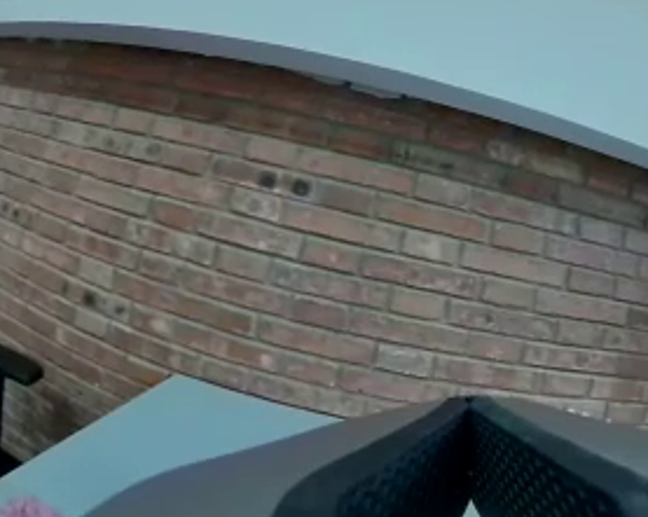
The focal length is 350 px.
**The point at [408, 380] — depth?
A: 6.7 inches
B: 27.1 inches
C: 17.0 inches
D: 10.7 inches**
B: 27.1 inches

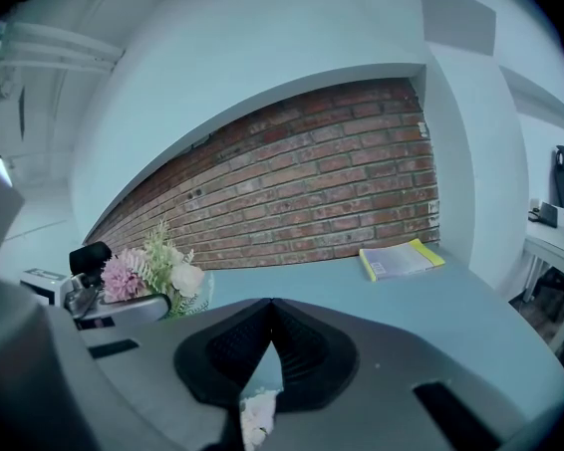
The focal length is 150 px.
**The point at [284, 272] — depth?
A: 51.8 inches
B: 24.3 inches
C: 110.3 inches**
B: 24.3 inches

